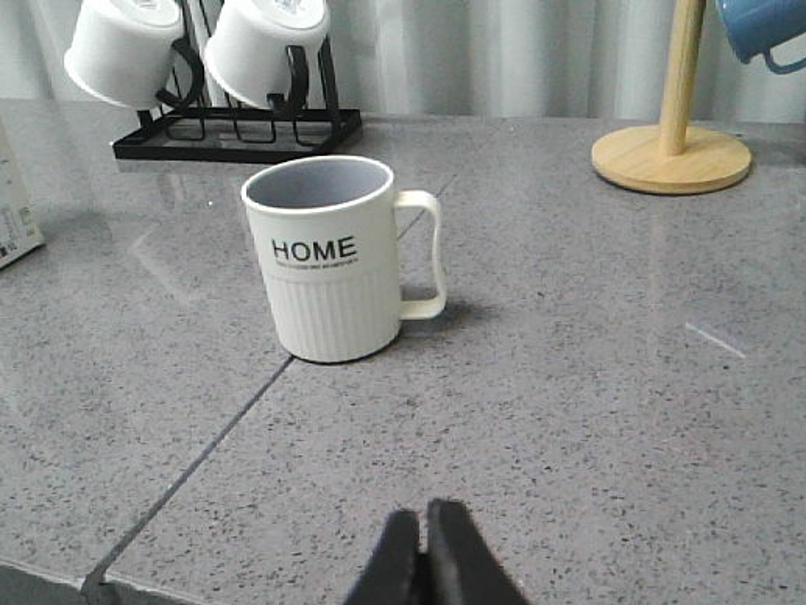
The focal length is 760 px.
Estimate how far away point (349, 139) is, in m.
0.780
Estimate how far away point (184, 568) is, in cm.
31.6
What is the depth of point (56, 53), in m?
0.980
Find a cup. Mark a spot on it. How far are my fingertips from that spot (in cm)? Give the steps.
Where the fingertips would meet: at (435, 565), depth ≈ 11.7 cm
Cup: at (321, 211), depth ≈ 37.2 cm
Ahead = object depth − fingertip depth = 37.2 − 11.7 = 25.5 cm
Right of the fingertips ≈ -5.4 cm
Down from the fingertips ≈ -10.3 cm
Straight-line distance = √(ahead² + right² + down²) = √(25.5² + (-5.4)² + (-10.3)²) = 28.0 cm
